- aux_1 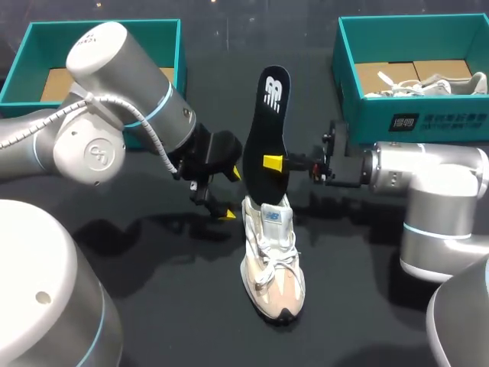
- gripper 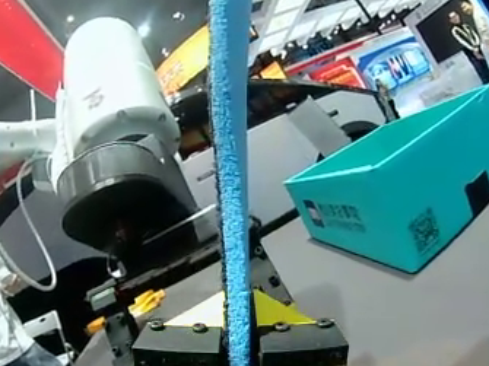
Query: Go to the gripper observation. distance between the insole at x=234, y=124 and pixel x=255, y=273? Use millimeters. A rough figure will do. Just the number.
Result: 126
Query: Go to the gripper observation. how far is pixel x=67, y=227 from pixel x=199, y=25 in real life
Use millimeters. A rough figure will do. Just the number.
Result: 7913
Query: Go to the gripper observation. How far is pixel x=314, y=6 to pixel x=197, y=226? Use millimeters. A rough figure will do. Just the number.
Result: 8762
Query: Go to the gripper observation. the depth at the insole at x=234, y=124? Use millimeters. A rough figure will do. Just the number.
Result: 80
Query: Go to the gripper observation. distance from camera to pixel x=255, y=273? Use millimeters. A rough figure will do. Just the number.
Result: 184
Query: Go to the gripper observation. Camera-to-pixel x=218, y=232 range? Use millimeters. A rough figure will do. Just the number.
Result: 189
